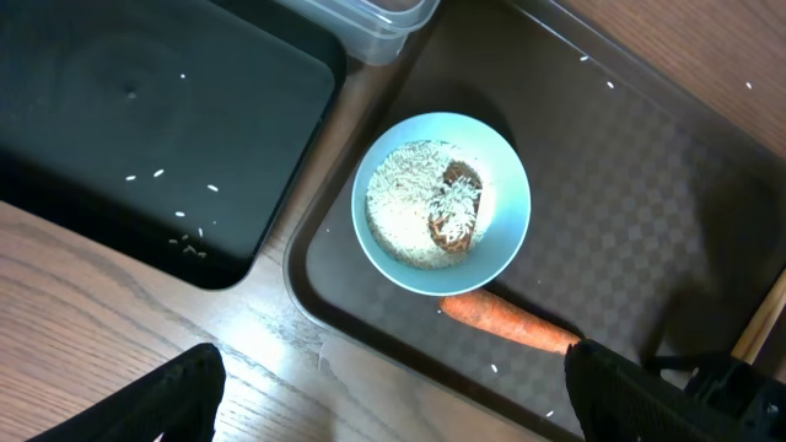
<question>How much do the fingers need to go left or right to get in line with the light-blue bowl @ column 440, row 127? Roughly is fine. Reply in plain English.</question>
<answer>3 cm to the right to line up with the light-blue bowl.</answer>
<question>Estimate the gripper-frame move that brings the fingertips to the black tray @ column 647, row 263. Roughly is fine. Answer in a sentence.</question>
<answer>Go 21 cm to the right, 11 cm down and 21 cm forward.</answer>
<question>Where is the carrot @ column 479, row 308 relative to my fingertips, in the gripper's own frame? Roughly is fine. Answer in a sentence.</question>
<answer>Move 6 cm to the right, 11 cm down and 16 cm forward.</answer>
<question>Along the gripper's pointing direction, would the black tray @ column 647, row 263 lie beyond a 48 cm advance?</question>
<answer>no</answer>
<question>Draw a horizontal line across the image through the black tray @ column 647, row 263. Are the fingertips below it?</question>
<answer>Yes.</answer>
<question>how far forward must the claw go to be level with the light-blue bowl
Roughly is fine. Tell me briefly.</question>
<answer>21 cm more.</answer>
